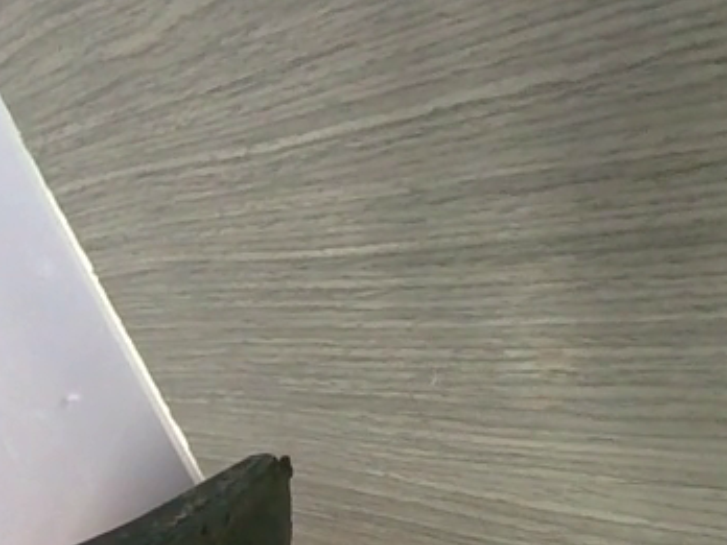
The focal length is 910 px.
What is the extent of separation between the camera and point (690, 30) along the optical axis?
0.118 meters

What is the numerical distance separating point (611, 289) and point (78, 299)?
9.95 inches

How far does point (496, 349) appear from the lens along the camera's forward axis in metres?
0.173

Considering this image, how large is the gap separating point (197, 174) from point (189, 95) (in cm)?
1.9

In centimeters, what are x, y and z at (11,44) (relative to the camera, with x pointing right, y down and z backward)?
(-8.3, -5.4, -24.6)

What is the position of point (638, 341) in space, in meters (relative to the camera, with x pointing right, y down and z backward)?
(0.046, 0.011, -0.147)

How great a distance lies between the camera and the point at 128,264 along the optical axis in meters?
0.259

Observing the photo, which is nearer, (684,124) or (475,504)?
(684,124)

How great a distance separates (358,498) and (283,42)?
0.382 ft

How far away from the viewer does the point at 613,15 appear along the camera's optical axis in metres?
0.125

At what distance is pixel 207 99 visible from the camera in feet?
0.657

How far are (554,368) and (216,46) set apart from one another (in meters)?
0.092

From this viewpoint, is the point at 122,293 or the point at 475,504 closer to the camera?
the point at 475,504

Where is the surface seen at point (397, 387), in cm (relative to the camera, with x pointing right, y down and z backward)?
(0.8, 2.5, -20.0)

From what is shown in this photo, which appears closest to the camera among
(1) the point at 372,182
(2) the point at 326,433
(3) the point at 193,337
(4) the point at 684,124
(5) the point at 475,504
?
(4) the point at 684,124

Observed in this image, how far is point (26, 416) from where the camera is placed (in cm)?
34.8

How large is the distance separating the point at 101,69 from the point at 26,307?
14.9cm

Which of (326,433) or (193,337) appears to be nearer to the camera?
(326,433)

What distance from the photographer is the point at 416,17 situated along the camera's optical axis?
0.151 metres

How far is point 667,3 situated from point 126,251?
0.174 metres

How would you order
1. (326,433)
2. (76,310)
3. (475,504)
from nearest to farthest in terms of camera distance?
1. (475,504)
2. (326,433)
3. (76,310)

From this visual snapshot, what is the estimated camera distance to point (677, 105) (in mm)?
124

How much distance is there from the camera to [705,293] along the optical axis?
0.133 m
